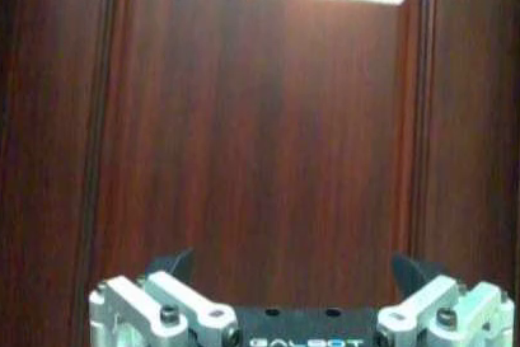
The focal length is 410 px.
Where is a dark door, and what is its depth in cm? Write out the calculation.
Position in the image: (267, 134)
Edge pixels: (8, 112), (519, 127)
Size in the image = √((519 − 8)² + (127 − 112)²) = 511 px
Actual size ≈ 67.6 cm
Distance from the camera = focal length × actual size ÷ size in the image = 410 × 67.6 ÷ 511 = 54.2 cm
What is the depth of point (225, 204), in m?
0.55
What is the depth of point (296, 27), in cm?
55.5
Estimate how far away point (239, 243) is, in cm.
54.3
